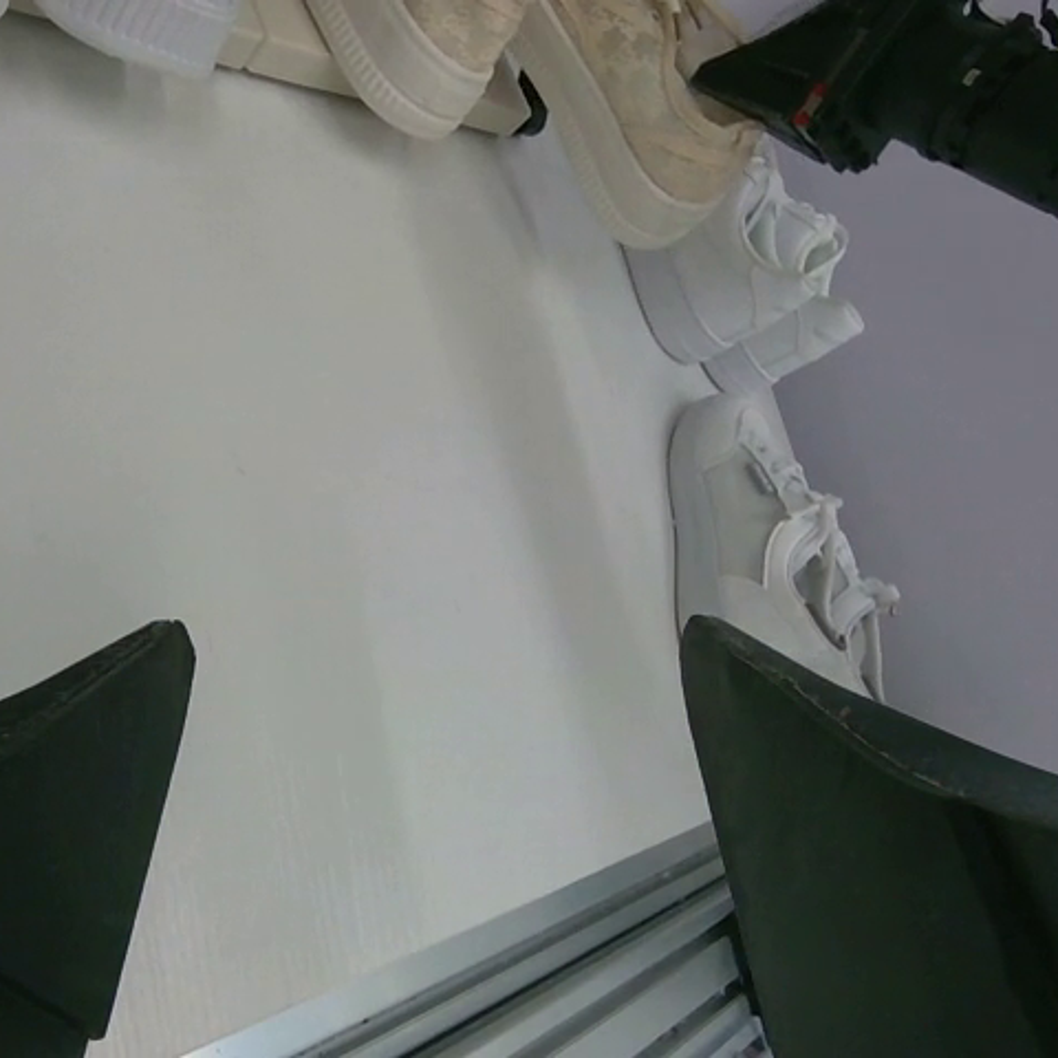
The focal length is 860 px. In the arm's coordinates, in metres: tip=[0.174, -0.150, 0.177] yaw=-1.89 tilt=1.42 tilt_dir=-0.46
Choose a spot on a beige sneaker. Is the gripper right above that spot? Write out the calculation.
Beige sneaker: pixel (419, 60)
Where the gripper would land: (52, 786)
Offset right in the picture ≈ 0.074 m
Offset up in the picture ≈ 0.346 m
Picture right, in the arm's axes = (cos(yaw), sin(yaw)) = (cos(-1.89), sin(-1.89)) = (-0.314, -0.949)
Picture up, in the arm's axes = (-sin(yaw), cos(yaw)) = (0.949, -0.314)
Move = offset right * picture right + offset up * picture up = 0.074 * (-0.314, -0.949) + 0.346 * (0.949, -0.314) = (0.305, -0.179) m
Goal = tip + move = (0.174, -0.150) + (0.305, -0.179) = (0.479, -0.329) m
Distance to move = sqrt(0.305^2 + (-0.179)^2) = 0.354 m
Lined up (within 0.02 m)? 0.354 >= 0.02, so no
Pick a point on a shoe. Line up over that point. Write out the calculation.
Shoe: pixel (765, 563)
Where the gripper would land: (52, 786)
Offset right in the picture ≈ 0.377 m
Offset up in the picture ≈ 0.181 m
Picture right, in the arm's axes = (cos(yaw), sin(yaw)) = (cos(-1.89), sin(-1.89)) = (-0.314, -0.949)
Picture up, in the arm's axes = (-sin(yaw), cos(yaw)) = (0.949, -0.314)
Move = offset right * picture right + offset up * picture up = 0.377 * (-0.314, -0.949) + 0.181 * (0.949, -0.314) = (0.053, -0.415) m
Goal = tip + move = (0.174, -0.150) + (0.053, -0.415) = (0.227, -0.565) m
Distance to move = sqrt(0.053^2 + (-0.415)^2) = 0.418 m
Lined up already (within 0.02 m)? 0.418 >= 0.02, so no
